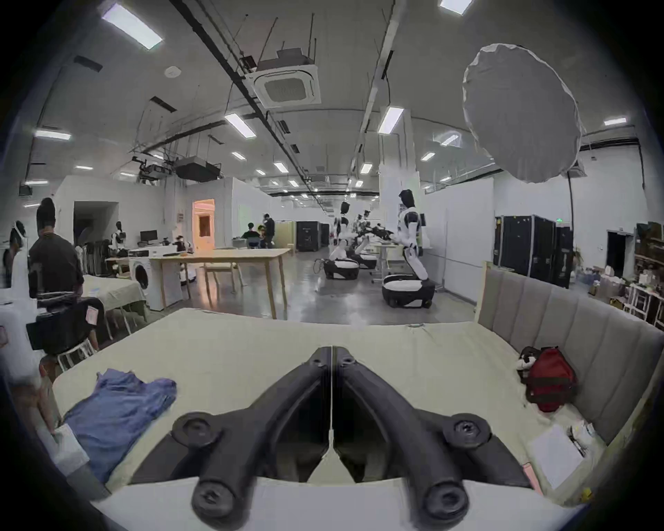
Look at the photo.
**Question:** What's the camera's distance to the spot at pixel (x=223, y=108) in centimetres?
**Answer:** Around 333 cm.

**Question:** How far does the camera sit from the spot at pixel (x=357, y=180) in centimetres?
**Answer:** 794 cm.

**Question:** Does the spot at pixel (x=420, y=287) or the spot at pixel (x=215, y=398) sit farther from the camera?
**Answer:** My answer is the spot at pixel (x=420, y=287).

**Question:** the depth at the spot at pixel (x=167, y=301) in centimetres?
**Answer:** About 207 cm.

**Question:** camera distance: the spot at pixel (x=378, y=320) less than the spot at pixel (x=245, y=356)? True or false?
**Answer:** False

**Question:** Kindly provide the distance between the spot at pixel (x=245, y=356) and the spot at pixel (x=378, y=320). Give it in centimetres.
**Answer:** Straight line: 166 cm.

